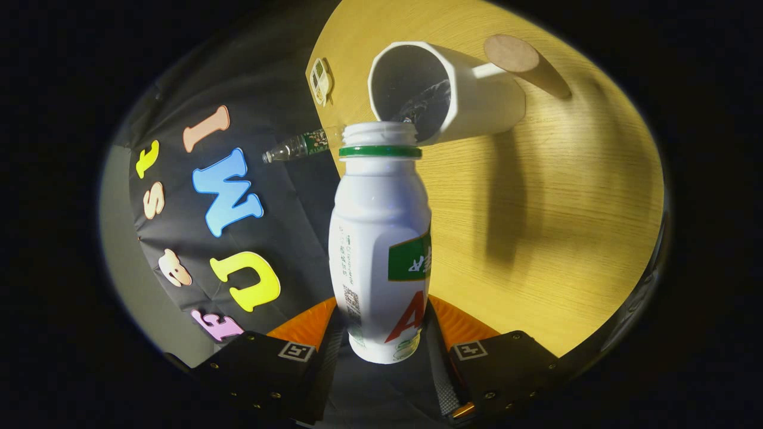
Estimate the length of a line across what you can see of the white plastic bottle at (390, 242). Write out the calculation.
Actual span ≈ 5.1 cm
Edge pixels: (328, 242), (430, 242)
Span in the image = 430 - 328 = 102 px
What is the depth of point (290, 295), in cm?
73.1
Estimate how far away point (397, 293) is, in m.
0.093
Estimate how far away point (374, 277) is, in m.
0.088
